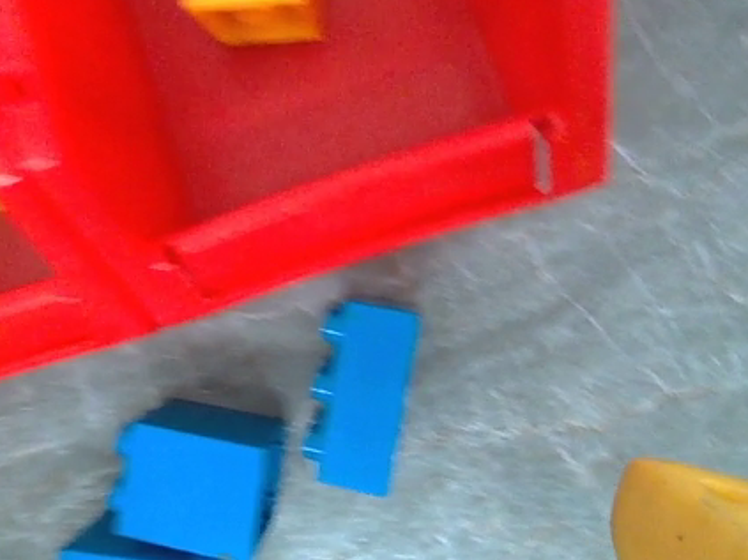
Along the horizontal axis, is the end effector left of the blue lego located at x=363, y=380? (Y/N)
Y
If we drive the gripper forward 20 cm, do the fingertips stop short of the point where they'd be even with the blue lego located at x=363, y=380? (Y/N)
N
